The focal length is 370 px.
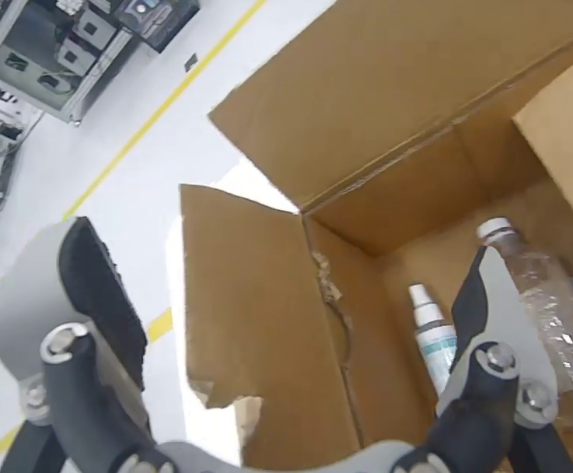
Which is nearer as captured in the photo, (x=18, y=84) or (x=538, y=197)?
(x=538, y=197)

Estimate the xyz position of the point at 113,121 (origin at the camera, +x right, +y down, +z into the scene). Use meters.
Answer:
(-1.390, -0.919, 2.941)

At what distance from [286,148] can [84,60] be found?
11.970 feet

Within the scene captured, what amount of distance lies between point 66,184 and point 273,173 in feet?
11.21

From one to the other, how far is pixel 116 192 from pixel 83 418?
2.66 metres

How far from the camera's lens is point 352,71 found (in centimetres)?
25.1

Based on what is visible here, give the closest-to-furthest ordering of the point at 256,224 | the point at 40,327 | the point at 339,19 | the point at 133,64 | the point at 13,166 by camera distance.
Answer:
the point at 40,327 → the point at 339,19 → the point at 256,224 → the point at 133,64 → the point at 13,166

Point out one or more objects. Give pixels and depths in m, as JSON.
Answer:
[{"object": "small white spray bottle", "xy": [429, 337], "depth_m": 0.356}]

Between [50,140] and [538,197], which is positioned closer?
[538,197]

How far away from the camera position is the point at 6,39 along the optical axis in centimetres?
291.6

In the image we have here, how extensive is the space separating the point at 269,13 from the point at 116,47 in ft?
5.72

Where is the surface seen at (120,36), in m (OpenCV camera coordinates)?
(-1.378, -1.664, 3.012)

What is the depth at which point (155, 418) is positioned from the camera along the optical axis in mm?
1535

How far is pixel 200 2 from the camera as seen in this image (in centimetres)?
267.8

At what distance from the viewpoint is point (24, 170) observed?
13.784 feet

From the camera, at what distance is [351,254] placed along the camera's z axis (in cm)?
39.4

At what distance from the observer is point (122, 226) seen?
7.439 ft

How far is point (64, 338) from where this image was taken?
8.5 centimetres
